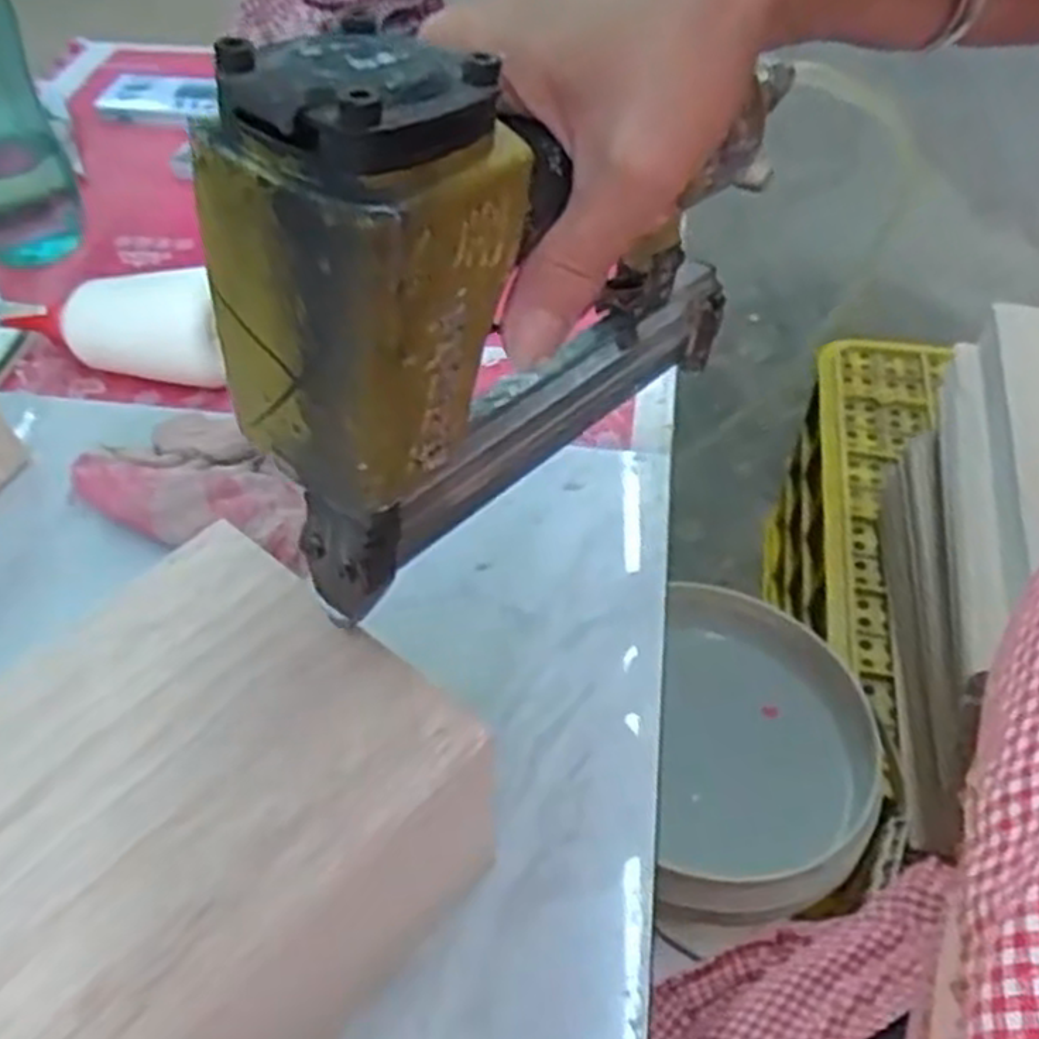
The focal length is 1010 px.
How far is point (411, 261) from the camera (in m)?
0.27
